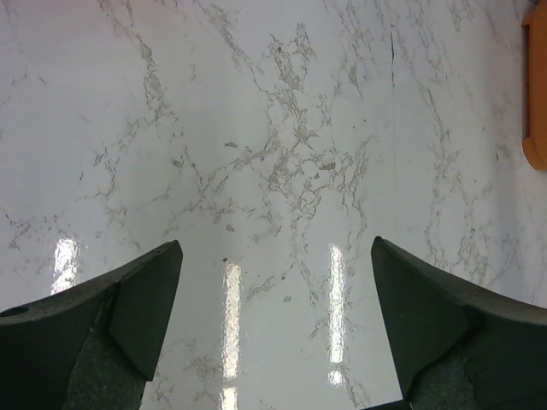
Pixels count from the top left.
The actual distance between point x=180, y=32 and point x=144, y=235 is close to 8.6 inches.
Of point x=516, y=63 and point x=410, y=214, the one sitting further away is point x=516, y=63.
Of point x=297, y=234 and point x=144, y=235, the one in front from the camera's view is point x=144, y=235.
In camera coordinates, point x=253, y=289 has a depth of 14.3 inches.
From the viewpoint of this photo, point x=221, y=299 is 13.7 inches away.
The camera is separated from point x=180, y=32 by 14.1 inches.
